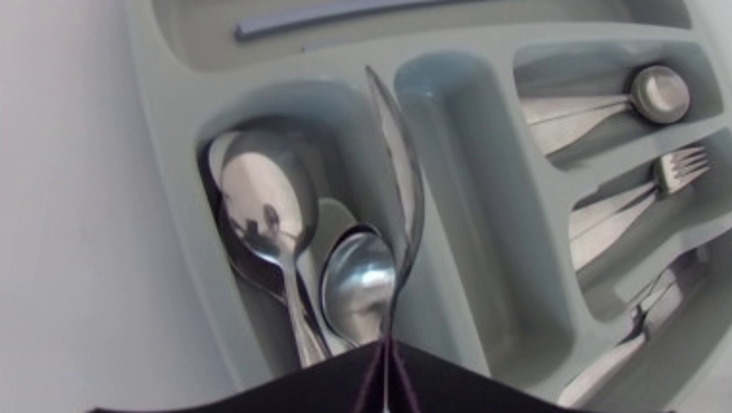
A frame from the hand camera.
depth of the point at (527, 200)
a: 7.1 centimeters
b: 15.5 centimeters
Answer: b: 15.5 centimeters
From this vantage point, how far off is the point at (325, 214)?
a: 14.8 centimeters
b: 27.6 centimeters
Answer: a: 14.8 centimeters
Work out how far the point at (296, 29) is from the camera's viewpoint.
a: 3.8 centimeters
b: 17.4 centimeters
c: 8.2 centimeters
Answer: b: 17.4 centimeters
Which has the larger depth value, the point at (212, 314) or the point at (602, 216)?
a: the point at (602, 216)
b: the point at (212, 314)
Answer: a: the point at (602, 216)
The point at (333, 31) — depth?
a: 18.0 centimeters
b: 26.8 centimeters
Answer: a: 18.0 centimeters
Depth estimate for the point at (627, 148), please.
a: 21.9 centimeters
b: 12.6 centimeters
Answer: a: 21.9 centimeters
